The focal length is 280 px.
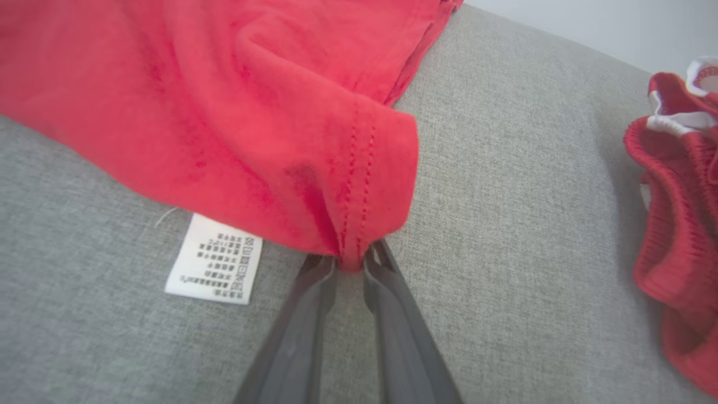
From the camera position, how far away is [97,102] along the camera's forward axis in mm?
97

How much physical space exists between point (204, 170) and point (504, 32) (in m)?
0.225

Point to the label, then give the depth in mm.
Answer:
(214,260), 93 mm

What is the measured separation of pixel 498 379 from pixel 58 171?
0.177m

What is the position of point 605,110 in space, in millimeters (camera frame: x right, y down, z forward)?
(162, -74, 173)

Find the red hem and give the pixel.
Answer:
[359, 169]

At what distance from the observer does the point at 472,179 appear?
0.414ft

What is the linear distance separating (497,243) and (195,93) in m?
0.133

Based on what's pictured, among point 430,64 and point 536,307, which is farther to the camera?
point 430,64

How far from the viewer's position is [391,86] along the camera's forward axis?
0.434 feet

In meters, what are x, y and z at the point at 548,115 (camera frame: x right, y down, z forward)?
(0.111, -0.063, 0.158)

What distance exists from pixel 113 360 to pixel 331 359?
0.216 ft

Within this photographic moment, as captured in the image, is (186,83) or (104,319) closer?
(104,319)

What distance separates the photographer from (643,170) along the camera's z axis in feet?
0.501

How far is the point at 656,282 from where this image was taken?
0.344 ft

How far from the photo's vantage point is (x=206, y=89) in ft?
0.324

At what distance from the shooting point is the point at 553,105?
16.3 centimetres

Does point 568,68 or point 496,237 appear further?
point 568,68

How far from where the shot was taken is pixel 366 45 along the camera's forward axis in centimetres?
14.5
